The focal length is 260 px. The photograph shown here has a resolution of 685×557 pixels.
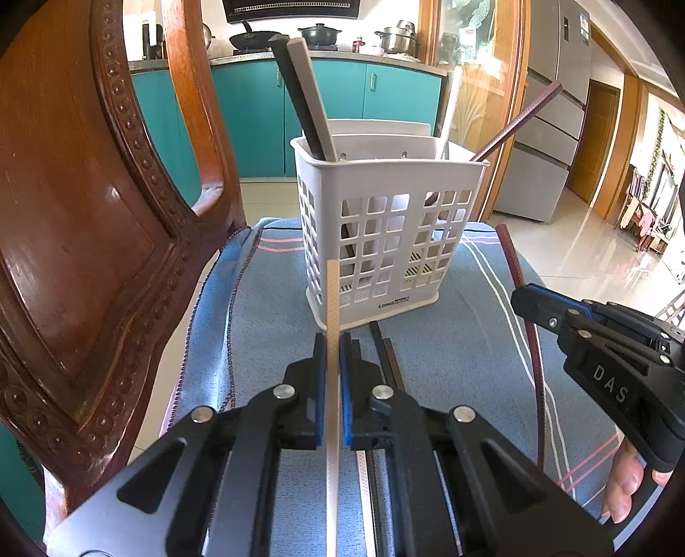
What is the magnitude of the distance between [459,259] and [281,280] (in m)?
0.208

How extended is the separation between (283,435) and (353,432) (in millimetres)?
20

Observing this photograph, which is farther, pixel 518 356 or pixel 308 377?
pixel 518 356

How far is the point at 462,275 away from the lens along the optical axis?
0.894 feet

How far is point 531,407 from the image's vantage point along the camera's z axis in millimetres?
158

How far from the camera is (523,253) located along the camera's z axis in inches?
43.07

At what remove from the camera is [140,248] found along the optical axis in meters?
0.127

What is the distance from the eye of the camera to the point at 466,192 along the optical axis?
0.545 ft

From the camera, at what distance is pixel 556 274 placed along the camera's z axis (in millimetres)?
996

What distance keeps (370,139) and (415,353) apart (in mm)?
177

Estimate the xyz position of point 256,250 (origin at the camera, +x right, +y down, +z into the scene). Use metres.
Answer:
(-0.083, -0.029, 0.279)

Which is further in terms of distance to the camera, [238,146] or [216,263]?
[238,146]

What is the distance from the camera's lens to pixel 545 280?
37.39 inches

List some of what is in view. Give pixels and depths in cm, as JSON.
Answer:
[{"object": "beige chopstick", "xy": [333, 300], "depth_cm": 12.1}, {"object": "basket", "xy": [373, 239], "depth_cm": 17.0}]

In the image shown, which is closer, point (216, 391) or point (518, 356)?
point (216, 391)

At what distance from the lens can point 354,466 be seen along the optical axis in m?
0.138

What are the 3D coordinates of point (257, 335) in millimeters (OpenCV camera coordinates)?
(-62, 49, 208)

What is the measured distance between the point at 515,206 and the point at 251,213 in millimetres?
1507
